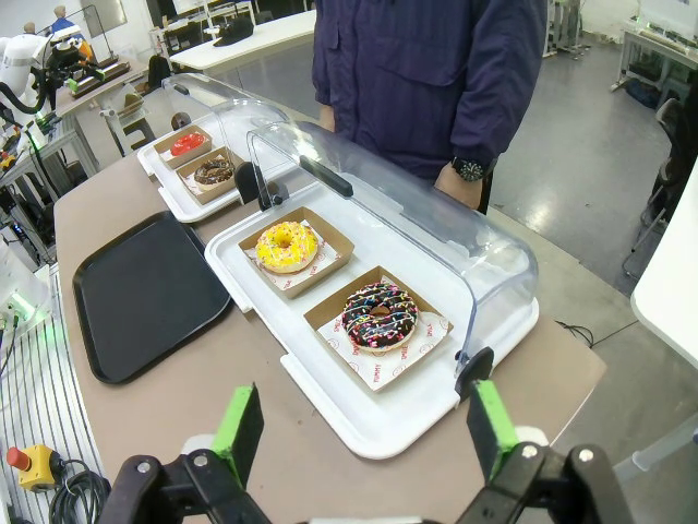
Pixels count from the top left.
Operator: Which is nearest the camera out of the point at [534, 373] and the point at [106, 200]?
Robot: The point at [534, 373]
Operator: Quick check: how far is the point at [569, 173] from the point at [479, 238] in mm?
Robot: Approx. 1886 mm
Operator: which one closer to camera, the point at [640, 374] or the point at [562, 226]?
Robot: The point at [640, 374]
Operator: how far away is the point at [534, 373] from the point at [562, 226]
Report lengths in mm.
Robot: Approx. 1454 mm
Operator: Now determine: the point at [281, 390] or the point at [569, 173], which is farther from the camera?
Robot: The point at [569, 173]
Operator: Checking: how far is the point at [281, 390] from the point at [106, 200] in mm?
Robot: Approx. 709 mm
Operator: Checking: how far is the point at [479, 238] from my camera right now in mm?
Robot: Approx. 351 mm
